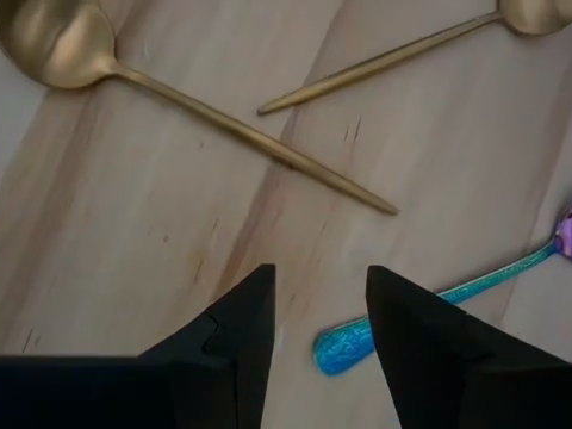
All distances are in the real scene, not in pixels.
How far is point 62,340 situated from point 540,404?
16.2 cm

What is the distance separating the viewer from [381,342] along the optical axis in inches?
3.60

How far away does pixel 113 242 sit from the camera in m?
0.158

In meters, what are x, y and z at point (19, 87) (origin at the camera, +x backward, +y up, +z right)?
(-0.152, 0.050, -0.105)

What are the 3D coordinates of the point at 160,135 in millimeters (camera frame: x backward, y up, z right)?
(-163, 33, -53)

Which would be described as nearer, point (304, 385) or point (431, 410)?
point (431, 410)

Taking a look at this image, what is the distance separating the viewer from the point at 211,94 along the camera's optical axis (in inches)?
6.64

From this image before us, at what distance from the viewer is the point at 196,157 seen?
0.544 ft

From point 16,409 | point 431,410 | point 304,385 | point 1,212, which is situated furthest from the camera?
point 304,385

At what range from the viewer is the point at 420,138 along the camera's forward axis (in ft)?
0.621

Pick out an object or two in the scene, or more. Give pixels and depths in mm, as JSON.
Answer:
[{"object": "teal handle", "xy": [492, 277], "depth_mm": 191}]

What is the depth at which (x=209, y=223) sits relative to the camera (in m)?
0.166

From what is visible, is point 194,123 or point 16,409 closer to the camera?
point 16,409

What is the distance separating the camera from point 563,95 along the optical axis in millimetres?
209

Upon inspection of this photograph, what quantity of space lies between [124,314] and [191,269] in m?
0.032

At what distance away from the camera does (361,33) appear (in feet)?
0.606

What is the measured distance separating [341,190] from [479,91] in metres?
0.093

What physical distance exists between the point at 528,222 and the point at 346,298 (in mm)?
109
